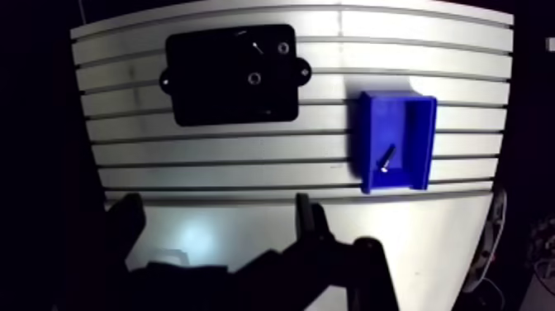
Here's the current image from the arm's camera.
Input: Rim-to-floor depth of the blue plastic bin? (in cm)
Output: 7
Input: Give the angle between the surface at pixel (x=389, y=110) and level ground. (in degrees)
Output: 1
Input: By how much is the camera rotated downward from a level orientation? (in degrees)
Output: 68
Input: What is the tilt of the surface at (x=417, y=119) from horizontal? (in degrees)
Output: 82
